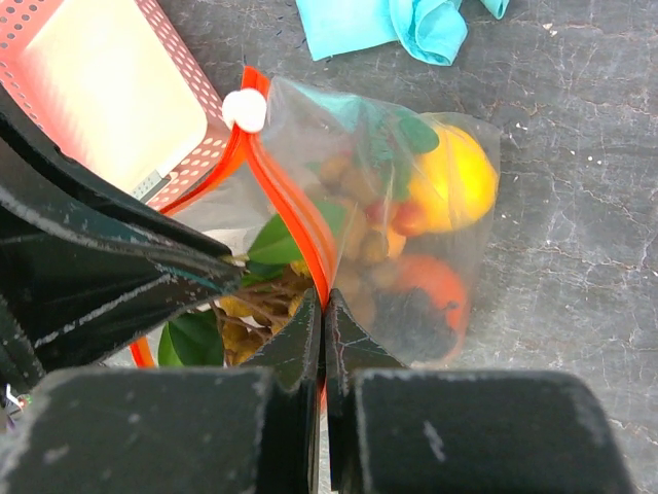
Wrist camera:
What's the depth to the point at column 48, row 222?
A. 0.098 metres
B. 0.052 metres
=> A.
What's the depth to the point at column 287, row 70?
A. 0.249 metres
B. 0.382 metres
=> B.
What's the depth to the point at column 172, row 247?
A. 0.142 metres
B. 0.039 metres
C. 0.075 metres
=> A.
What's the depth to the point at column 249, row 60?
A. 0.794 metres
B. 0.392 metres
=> B.
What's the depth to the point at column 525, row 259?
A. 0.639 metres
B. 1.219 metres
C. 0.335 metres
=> C.
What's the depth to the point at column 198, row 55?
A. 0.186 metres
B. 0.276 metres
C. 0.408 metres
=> C.
